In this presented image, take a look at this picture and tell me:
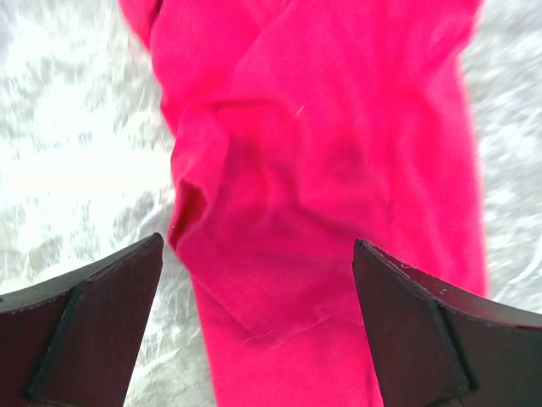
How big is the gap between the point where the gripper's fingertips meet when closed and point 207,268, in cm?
5.6

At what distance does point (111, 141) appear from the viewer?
0.607 feet

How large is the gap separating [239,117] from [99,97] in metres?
0.08

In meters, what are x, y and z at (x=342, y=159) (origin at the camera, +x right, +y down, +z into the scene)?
(0.044, -0.027, 0.199)

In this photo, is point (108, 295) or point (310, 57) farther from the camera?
point (310, 57)

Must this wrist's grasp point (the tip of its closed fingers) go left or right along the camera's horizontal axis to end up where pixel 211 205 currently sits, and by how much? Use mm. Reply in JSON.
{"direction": "left", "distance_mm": 26}

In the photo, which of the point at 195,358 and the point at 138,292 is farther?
the point at 195,358

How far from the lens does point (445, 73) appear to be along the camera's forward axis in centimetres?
19.1

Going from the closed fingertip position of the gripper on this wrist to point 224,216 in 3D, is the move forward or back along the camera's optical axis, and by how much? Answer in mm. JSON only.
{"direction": "forward", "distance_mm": 41}

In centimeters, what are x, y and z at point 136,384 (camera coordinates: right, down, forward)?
(-8.2, 11.0, 20.2)

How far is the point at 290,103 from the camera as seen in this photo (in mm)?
184

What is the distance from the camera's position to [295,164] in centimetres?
19.3

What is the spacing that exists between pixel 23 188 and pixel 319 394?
219mm

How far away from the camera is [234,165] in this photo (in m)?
0.18

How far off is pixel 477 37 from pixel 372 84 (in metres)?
0.10

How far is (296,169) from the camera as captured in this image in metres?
0.19

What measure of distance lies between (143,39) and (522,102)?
25.9cm

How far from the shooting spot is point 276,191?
192mm

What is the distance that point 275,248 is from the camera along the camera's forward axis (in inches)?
7.86

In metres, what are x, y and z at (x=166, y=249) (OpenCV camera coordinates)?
(-0.062, 0.026, 0.197)

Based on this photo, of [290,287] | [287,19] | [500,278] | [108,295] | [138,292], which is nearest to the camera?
[108,295]

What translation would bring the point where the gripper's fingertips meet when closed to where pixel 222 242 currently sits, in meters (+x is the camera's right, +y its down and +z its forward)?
(-0.022, 0.003, 0.044)

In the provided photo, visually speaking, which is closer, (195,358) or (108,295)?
(108,295)

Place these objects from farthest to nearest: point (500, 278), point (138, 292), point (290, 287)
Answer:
point (500, 278) → point (290, 287) → point (138, 292)

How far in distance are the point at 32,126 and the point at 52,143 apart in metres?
0.01

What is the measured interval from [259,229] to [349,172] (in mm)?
64

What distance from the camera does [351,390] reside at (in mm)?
222
